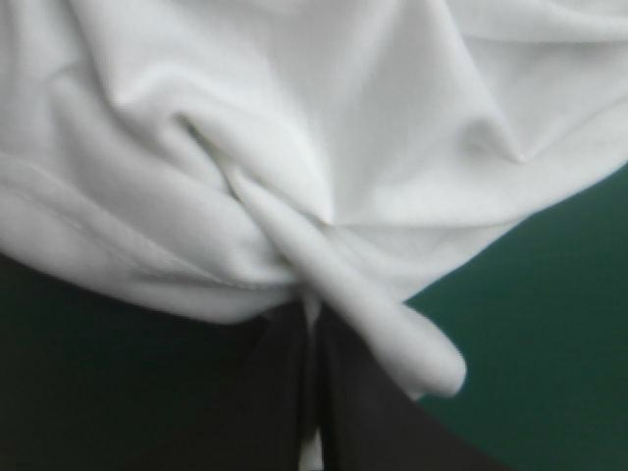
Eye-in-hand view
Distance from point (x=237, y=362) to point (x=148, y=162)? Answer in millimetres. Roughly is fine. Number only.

54

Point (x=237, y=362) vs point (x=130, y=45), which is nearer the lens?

point (x=130, y=45)

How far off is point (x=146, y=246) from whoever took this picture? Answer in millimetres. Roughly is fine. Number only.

102

